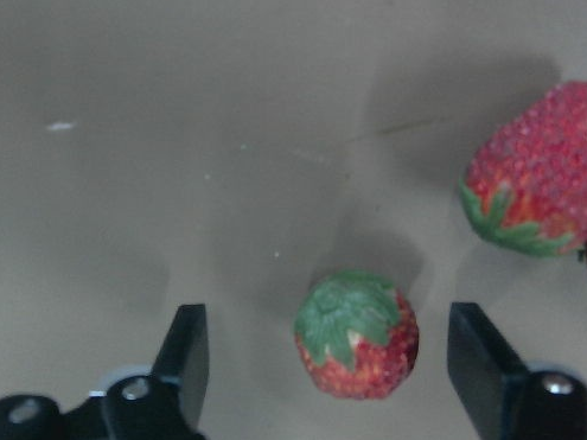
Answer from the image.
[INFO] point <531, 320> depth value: 163 mm
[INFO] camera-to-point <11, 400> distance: 103 mm
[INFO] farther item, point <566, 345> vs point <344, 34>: Point <566, 345>
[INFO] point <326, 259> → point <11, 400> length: 80 mm
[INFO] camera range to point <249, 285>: 153 mm
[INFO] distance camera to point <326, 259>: 149 mm
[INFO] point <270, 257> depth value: 149 mm
